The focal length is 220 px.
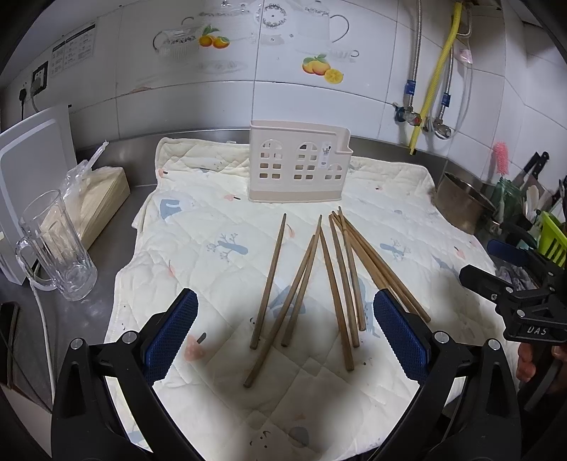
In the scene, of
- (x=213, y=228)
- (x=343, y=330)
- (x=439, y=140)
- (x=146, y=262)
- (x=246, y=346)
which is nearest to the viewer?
(x=246, y=346)

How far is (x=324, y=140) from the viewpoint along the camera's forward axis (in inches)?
13.88

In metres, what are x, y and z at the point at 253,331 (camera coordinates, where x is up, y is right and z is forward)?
(-0.105, -0.034, 0.207)

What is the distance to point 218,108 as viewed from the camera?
1.340 feet

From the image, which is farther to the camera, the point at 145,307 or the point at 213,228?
the point at 213,228

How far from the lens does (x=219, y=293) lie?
23.9 cm

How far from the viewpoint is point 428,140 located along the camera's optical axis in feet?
1.783

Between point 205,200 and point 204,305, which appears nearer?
point 204,305

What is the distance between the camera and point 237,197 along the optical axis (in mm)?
411

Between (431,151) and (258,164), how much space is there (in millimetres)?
581

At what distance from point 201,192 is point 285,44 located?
0.366 metres

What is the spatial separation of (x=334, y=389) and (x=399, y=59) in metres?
0.675

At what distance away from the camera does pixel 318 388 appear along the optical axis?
6.41 inches

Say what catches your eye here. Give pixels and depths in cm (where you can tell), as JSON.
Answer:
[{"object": "steel table", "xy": [116, 245], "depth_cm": 28.3}, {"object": "glass mug", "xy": [56, 245]}]

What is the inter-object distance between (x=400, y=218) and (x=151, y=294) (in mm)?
463

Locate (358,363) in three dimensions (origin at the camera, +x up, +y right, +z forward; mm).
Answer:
(-137, 74, 183)

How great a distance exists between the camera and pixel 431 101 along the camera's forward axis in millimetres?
430

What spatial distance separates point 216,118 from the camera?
422 mm
